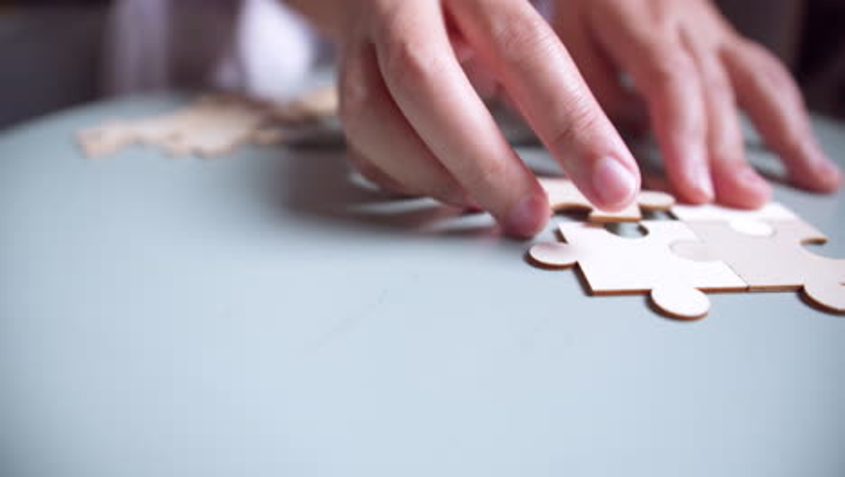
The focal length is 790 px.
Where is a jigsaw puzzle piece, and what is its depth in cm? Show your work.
Location: (641, 266)
Opposite edges: (535, 246), (744, 289)
Size in pixels = sqrt((744 - 535)^2 + (289 - 246)^2) = 213 px
Physical size ≈ 5.0 cm
Distance = focal length * physical size / size in pixels = 790 * 5.0 / 213 = 18.5 cm
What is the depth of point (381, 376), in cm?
15.6
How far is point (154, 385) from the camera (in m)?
0.154
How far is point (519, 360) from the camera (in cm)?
16.1
